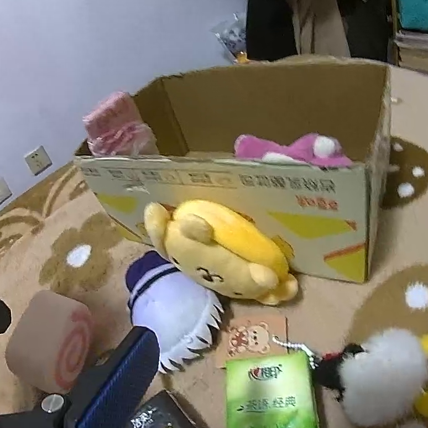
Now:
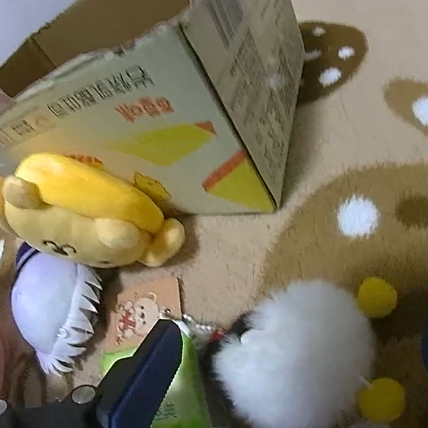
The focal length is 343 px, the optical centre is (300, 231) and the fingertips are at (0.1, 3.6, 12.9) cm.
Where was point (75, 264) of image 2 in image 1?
[206, 289]
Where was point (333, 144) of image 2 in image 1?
[405, 243]
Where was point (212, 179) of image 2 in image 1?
[333, 254]
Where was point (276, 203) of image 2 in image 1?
[367, 278]
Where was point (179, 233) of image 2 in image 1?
[295, 285]
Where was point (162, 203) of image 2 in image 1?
[288, 261]
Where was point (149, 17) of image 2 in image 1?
[279, 111]
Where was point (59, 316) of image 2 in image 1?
[188, 326]
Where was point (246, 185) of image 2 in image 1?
[353, 263]
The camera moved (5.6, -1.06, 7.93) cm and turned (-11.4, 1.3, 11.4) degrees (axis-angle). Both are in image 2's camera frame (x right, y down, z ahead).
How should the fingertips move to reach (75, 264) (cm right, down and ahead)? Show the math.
Same point in image 1: (206, 289)
Lens distortion: too large to triangulate
Depth by eye ≈ 15.9 cm
Right of the camera ≈ -12.4 cm
Down from the camera ≈ 1.8 cm
From the fingertips = (right, down, depth) - fingertips = (-12.4, 1.8, 15.9) - (0.1, 3.6, 12.9) = (-12.5, -1.8, 3.0) cm
Between the fingers? no
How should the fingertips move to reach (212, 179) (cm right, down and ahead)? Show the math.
Same point in image 1: (333, 254)
Lens distortion: small
With the camera's turn undone = (333, 254) rotated by (11.4, -1.3, -11.4) degrees = (323, 180)
Parallax in x = 323 - 212 = 111 px
Pixels from centre = 323 - 300 = 23 px
Depth = (focal length × move right - pixels from centre × move ahead) / parallax = (343 × 5.6 - 23 × 7.93) / 111 = (1920.8 - 182.39) / 111 = 1738.41 / 111 = 15.7 cm
Right of the camera ≈ -4.2 cm
Down from the camera ≈ -2.5 cm
From the fingertips = (right, down, depth) - fingertips = (-4.2, -2.5, 15.7) - (0.1, 3.6, 12.9) = (-4.3, -6.1, 2.8) cm
Between the fingers? no
